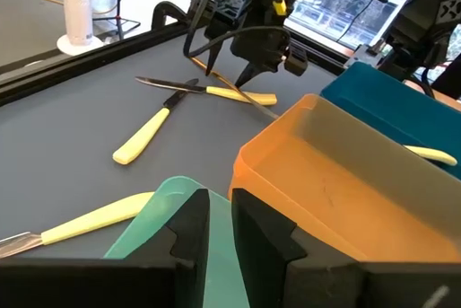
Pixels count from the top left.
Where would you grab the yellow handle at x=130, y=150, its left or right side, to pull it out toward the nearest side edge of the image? left
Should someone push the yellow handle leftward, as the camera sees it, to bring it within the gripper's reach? no
